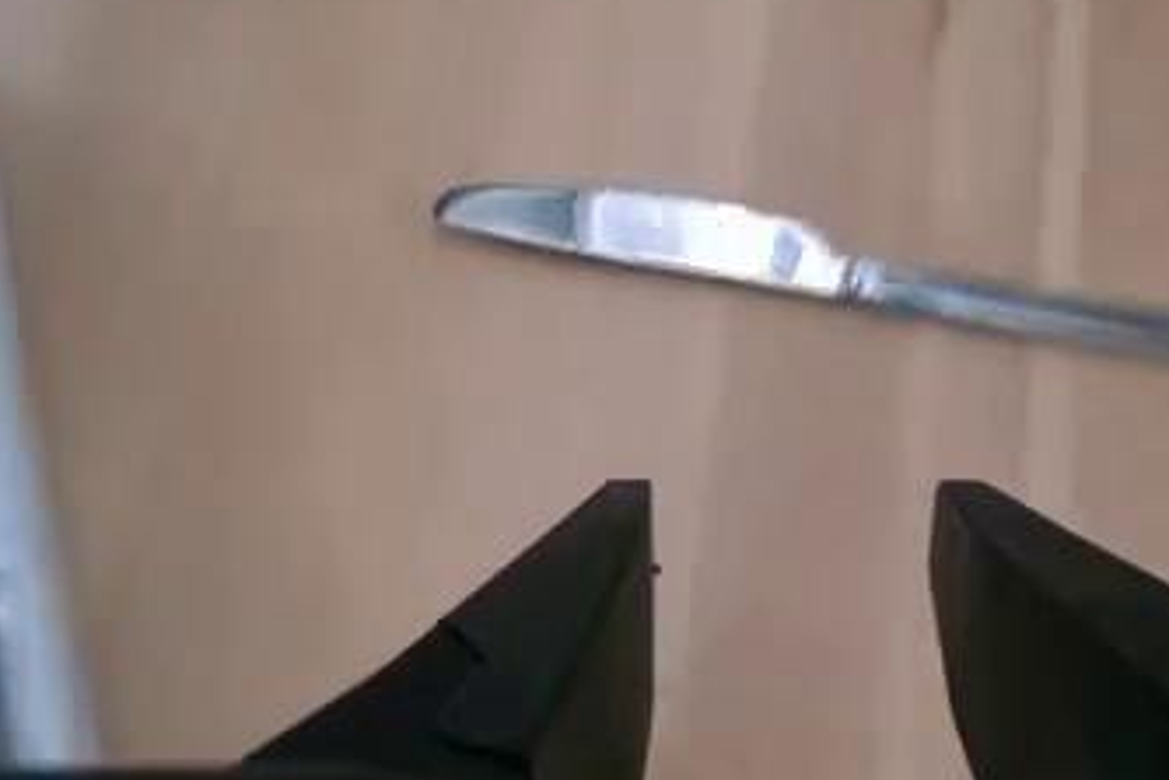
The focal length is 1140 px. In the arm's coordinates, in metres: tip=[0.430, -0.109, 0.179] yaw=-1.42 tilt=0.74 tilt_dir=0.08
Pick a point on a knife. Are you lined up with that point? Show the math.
Knife: pixel (831, 274)
Where the gripper would land if lowered straight down: (687, 701)
Offset right in the picture: about 0.039 m
Offset up in the picture: about 0.111 m
Picture right, in the arm's axes = (cos(yaw), sin(yaw)) = (cos(-1.42), sin(-1.42)) = (0.150, -0.989)
Picture up, in the arm's axes = (-sin(yaw), cos(yaw)) = (0.989, 0.150)
Move = offset right * picture right + offset up * picture up = 0.039 * (0.150, -0.989) + 0.111 * (0.989, 0.150) = (0.116, -0.022) m
Target = tip + move = (0.430, -0.109) + (0.116, -0.022) = (0.546, -0.131) m
Distance to move = sqrt(0.116^2 + (-0.022)^2) = 0.118 m
Lined up (within 0.02 m)? 0.118 >= 0.02, so no
